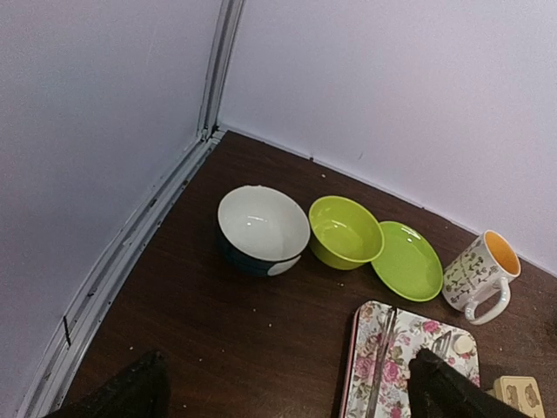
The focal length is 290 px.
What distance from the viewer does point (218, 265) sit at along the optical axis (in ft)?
1.152

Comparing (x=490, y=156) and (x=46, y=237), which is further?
(x=490, y=156)

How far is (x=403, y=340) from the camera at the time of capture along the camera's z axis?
1.130 feet

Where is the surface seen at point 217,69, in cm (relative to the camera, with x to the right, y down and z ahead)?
(-12.5, -27.3, 48.2)

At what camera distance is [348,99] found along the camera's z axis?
0.497 metres

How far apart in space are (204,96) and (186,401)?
49.2cm

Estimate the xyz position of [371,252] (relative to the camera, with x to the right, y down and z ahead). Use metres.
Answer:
(0.120, 0.048, 0.394)

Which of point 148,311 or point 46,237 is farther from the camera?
point 148,311

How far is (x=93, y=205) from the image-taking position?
27.8 centimetres

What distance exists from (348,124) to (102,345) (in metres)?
0.521

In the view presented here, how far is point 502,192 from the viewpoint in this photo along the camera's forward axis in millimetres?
530

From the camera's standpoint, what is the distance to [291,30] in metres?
0.434

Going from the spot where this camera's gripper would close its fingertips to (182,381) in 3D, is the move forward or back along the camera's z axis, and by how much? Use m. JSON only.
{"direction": "forward", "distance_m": 0.154}

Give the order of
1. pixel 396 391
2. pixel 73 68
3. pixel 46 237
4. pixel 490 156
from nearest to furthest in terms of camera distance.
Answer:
pixel 73 68 < pixel 46 237 < pixel 396 391 < pixel 490 156

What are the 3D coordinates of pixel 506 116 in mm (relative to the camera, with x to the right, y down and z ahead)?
(424, -195, 429)

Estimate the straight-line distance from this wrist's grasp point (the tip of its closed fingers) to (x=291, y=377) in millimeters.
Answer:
224

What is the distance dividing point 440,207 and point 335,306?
15.43 inches

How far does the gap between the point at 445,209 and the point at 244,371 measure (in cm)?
54.5

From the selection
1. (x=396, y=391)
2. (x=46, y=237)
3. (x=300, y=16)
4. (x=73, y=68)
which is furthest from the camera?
(x=300, y=16)

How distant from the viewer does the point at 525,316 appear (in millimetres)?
457

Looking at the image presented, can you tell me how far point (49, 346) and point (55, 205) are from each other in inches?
5.73

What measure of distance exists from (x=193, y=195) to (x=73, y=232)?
19.1 centimetres

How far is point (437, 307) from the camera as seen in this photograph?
408mm

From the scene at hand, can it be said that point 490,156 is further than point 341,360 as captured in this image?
Yes

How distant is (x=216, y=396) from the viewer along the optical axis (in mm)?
247

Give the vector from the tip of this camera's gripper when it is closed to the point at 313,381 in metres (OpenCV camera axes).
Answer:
(0.030, 0.126, 0.192)

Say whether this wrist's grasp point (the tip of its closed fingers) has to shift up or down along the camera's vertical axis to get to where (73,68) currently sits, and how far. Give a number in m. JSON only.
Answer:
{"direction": "up", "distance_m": 0.174}
